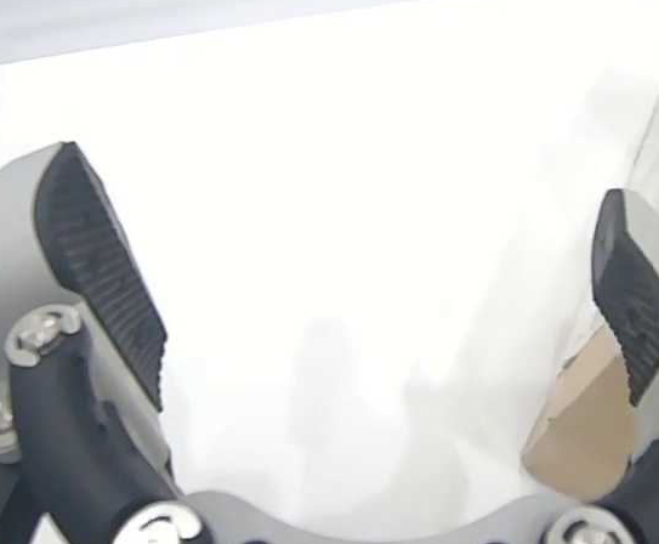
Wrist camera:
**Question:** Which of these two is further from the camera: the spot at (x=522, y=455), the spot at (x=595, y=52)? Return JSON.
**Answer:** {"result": "spot at (x=595, y=52)"}

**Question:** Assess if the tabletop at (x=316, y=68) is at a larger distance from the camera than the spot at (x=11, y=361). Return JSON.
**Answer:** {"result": true}

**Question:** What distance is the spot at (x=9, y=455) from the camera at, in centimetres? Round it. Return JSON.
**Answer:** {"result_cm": 9}

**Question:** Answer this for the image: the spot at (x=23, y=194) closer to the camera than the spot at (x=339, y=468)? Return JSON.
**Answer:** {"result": true}

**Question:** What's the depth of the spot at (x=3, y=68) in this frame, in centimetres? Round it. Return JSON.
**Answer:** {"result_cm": 34}

